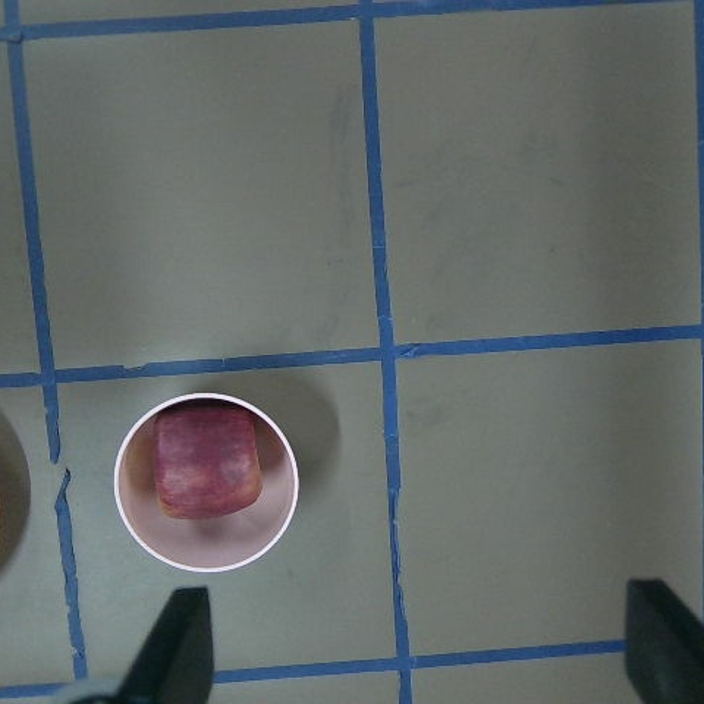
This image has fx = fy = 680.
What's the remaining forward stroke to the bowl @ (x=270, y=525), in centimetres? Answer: ~30.0 cm.
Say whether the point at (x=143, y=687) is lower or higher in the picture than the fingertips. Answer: Lower.
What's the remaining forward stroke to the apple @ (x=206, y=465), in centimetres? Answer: ~26.7 cm.
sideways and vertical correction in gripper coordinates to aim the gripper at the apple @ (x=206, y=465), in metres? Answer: 0.114 m to the left; 0.041 m down.
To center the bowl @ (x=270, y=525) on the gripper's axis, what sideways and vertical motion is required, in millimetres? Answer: 79 mm to the left; 92 mm down.
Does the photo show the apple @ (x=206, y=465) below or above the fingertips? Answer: Above.
